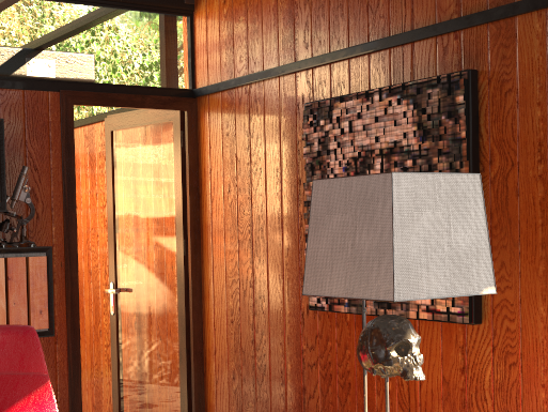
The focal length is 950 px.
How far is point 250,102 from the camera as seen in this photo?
4450mm

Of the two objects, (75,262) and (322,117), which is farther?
(75,262)

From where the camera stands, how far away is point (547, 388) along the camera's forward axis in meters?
3.10

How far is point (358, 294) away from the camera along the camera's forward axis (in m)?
2.10

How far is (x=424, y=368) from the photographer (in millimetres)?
3541

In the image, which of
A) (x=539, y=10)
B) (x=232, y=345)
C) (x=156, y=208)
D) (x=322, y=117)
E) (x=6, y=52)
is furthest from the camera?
(x=156, y=208)

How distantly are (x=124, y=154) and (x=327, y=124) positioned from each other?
1.67m

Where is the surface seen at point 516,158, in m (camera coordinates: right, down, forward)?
(0.80, -0.15, 3.21)

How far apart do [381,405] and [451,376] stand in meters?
0.40

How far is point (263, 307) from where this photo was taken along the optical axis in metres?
4.37

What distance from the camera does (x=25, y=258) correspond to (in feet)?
12.9

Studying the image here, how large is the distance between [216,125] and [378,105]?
1.24 meters

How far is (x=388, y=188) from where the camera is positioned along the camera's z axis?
205cm

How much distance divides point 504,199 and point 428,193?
3.99ft

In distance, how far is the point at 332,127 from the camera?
12.7ft

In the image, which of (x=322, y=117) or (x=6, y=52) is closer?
(x=322, y=117)

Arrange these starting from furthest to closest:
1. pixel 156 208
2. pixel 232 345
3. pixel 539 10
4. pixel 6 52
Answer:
pixel 156 208 → pixel 232 345 → pixel 6 52 → pixel 539 10

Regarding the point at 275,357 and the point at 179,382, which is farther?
the point at 179,382

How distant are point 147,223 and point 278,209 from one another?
3.42 feet

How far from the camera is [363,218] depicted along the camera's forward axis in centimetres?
211

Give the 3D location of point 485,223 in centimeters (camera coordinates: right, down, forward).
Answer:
(48, 4, 220)

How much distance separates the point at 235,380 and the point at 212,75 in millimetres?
1501

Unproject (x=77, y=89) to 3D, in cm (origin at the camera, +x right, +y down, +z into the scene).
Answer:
(-93, -55, 446)
